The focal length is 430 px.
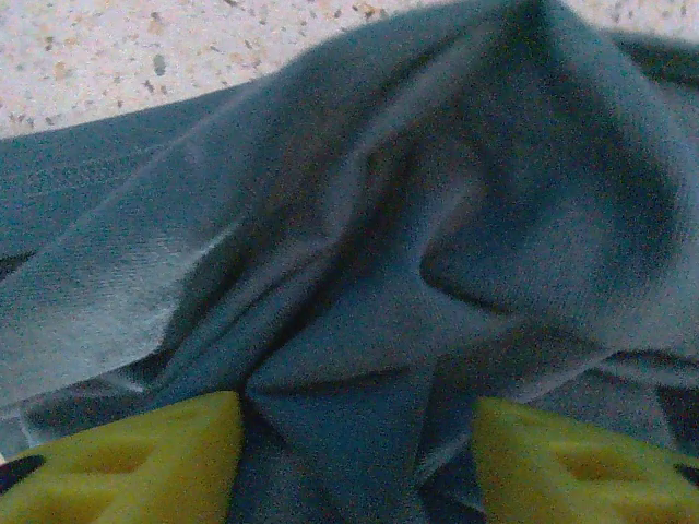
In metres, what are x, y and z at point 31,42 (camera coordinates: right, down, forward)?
(-0.087, -0.060, 0.115)

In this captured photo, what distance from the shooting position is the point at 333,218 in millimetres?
104

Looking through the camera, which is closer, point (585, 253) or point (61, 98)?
point (585, 253)

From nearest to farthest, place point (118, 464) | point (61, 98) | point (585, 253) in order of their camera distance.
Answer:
point (118, 464) → point (585, 253) → point (61, 98)

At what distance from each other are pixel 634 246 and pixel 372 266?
0.193 ft

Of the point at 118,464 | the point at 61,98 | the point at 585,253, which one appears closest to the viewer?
the point at 118,464

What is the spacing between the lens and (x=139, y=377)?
0.346ft

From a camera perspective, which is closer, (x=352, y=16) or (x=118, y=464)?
(x=118, y=464)

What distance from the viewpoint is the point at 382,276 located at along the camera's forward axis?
0.342 feet

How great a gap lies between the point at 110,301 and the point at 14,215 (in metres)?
0.040

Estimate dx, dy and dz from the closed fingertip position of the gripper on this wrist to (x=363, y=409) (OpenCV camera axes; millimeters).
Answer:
(2, 1, 7)

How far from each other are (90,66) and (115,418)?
96 mm

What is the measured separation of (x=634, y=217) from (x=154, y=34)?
0.432ft

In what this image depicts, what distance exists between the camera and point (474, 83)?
108 mm

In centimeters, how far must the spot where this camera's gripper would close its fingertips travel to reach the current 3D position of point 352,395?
0.9

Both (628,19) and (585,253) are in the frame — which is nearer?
(585,253)

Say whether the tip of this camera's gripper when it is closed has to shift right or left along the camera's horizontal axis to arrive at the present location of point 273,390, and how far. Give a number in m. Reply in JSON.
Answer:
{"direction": "left", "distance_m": 0.019}

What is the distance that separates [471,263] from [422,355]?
25mm

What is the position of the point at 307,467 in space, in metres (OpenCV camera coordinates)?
(-0.010, 0.047, 0.097)

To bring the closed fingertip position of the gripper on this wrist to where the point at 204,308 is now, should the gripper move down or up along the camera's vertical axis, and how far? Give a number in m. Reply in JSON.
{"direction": "up", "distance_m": 0.023}

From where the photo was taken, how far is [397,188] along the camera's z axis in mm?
109

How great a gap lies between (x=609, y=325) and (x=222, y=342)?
0.090 m

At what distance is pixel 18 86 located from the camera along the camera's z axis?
0.117 metres

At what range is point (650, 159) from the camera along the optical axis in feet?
0.303

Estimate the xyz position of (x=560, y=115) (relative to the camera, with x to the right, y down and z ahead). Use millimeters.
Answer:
(52, -36, 104)

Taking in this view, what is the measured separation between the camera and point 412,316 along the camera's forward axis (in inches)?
3.95

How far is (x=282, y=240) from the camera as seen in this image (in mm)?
104
